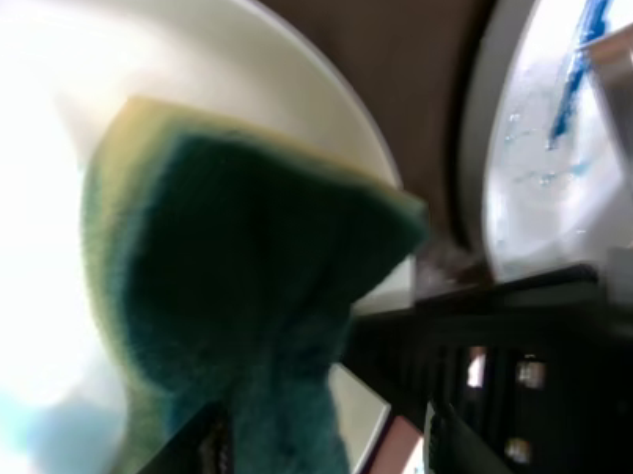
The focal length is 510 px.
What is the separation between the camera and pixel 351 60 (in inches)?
5.55

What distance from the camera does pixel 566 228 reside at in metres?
0.24

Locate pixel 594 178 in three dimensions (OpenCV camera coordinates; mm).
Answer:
(128, -27, 231)

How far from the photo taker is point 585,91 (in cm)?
19.4

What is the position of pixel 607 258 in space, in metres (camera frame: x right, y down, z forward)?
(0.083, 0.006, 0.142)

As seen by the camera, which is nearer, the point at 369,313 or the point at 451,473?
the point at 451,473

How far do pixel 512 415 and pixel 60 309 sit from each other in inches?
4.25

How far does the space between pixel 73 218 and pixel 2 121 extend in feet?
0.07

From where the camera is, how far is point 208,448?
76 millimetres

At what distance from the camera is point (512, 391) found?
0.12 m

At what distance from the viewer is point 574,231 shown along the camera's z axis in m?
0.24

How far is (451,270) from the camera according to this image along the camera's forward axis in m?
0.20

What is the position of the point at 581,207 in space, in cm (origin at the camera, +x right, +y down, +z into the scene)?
(12.6, -1.4, 23.8)

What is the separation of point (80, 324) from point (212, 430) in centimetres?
5.3

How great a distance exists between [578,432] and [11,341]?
0.12m

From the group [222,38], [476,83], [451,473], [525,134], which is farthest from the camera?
[525,134]

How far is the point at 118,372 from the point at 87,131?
5.9 centimetres

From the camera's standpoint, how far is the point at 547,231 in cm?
23.0

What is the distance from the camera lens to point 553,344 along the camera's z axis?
0.368 ft

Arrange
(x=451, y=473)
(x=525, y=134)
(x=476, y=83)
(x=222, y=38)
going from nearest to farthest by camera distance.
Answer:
1. (x=451, y=473)
2. (x=222, y=38)
3. (x=476, y=83)
4. (x=525, y=134)

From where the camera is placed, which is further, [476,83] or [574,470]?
[476,83]

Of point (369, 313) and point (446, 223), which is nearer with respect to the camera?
point (369, 313)
